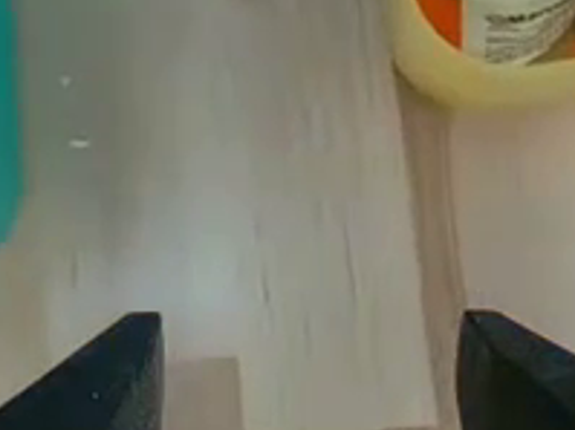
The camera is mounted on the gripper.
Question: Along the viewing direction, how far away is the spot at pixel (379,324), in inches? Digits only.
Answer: 8.5

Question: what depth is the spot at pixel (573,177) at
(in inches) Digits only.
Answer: 8.7

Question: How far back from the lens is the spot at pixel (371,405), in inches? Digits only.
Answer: 8.5

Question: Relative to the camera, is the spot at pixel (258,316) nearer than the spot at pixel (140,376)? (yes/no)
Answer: no

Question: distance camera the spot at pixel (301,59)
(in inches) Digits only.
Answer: 8.8

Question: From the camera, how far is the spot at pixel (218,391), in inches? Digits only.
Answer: 8.5

